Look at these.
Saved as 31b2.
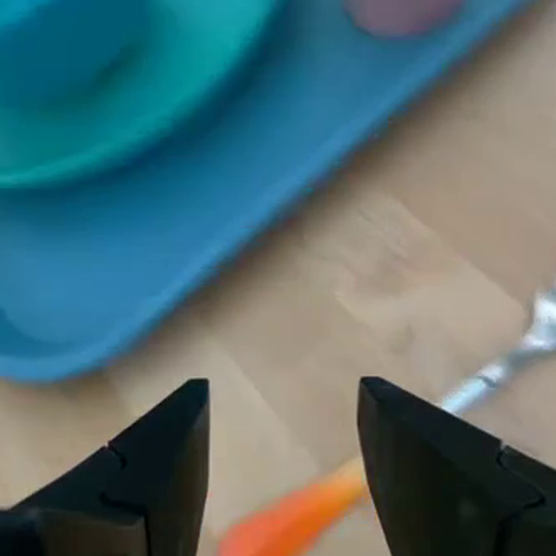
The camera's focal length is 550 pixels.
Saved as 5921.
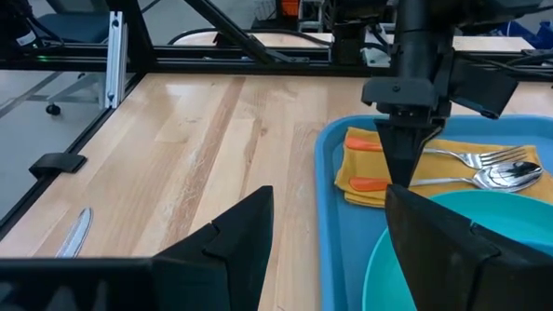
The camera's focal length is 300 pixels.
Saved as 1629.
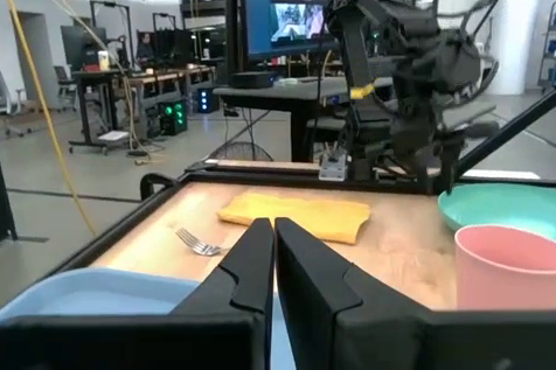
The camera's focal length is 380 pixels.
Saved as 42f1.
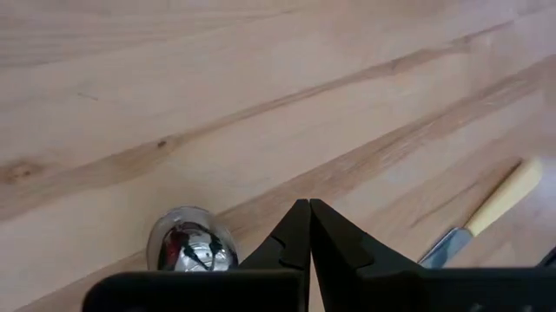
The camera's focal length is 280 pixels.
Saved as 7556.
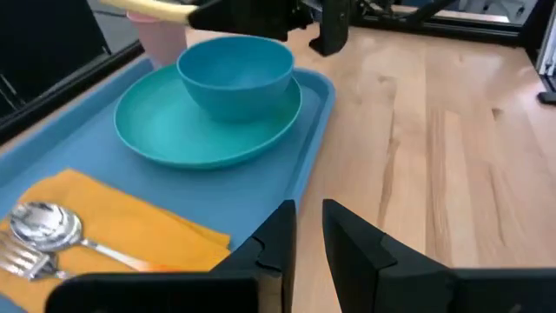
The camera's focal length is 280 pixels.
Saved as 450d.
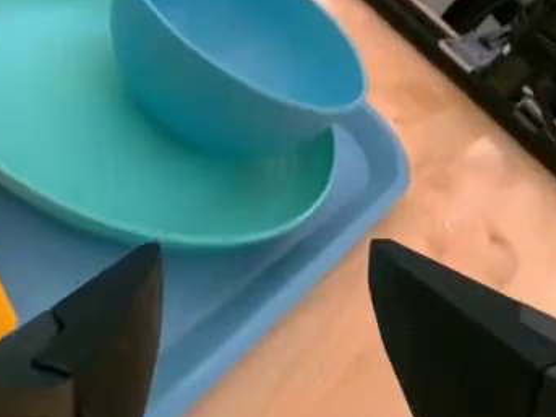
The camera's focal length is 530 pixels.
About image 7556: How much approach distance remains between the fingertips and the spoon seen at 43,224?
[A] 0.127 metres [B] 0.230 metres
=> [A]
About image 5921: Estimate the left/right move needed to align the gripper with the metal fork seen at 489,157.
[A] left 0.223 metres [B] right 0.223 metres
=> [B]
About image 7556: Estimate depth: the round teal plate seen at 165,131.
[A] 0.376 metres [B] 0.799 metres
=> [A]
